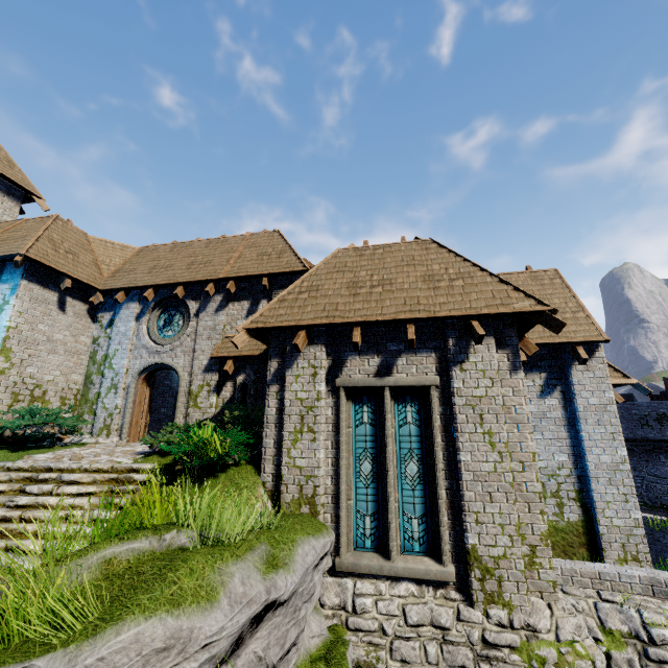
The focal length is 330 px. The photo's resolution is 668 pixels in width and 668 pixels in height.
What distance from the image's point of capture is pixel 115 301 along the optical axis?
45.8 feet

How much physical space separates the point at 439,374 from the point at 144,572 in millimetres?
6192

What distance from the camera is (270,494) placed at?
25.0 ft

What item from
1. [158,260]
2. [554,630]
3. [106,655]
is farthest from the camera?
[158,260]

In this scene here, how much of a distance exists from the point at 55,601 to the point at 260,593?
205 cm

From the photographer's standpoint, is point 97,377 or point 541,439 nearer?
point 541,439

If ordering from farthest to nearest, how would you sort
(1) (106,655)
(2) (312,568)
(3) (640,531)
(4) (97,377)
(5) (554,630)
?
(4) (97,377) → (3) (640,531) → (5) (554,630) → (2) (312,568) → (1) (106,655)

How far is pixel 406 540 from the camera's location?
6957mm

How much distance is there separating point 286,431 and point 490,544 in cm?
463

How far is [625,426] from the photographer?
2444 cm

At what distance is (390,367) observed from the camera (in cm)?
785

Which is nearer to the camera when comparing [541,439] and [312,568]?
[312,568]

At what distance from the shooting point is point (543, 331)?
995 cm

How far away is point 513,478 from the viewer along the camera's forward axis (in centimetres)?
673

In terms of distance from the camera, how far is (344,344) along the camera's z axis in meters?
8.23

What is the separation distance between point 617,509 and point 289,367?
29.7ft

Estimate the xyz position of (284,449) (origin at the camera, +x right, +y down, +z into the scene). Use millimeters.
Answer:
(-1134, 2638, 7641)

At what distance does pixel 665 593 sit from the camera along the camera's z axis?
22.0 ft

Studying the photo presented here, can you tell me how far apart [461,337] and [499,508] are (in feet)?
11.4

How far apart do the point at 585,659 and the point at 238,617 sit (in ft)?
19.7

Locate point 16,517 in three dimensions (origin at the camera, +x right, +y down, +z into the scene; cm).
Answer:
(-648, 373, 680)

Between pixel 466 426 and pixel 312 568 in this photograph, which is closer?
pixel 312 568

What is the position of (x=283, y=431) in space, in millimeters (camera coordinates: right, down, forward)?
(-1176, 2268, 7762)
